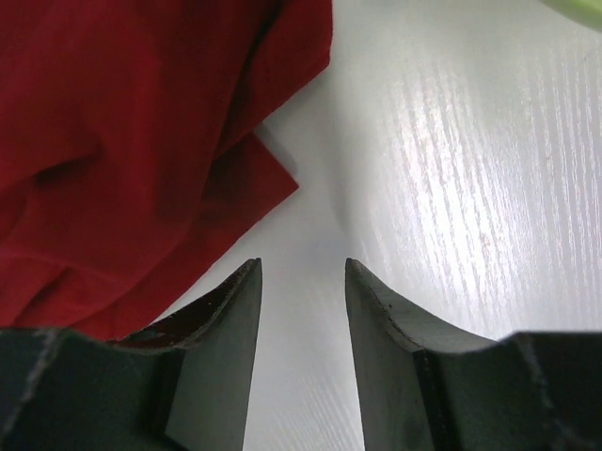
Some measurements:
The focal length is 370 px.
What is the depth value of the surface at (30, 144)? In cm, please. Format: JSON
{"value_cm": 14.1}
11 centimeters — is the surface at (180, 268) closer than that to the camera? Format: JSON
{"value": false}
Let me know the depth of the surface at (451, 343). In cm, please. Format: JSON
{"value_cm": 6.6}
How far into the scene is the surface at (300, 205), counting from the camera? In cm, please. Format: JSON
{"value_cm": 16.4}
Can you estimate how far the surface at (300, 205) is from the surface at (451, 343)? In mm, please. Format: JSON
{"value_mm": 106}
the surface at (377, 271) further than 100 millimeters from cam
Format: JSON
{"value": true}
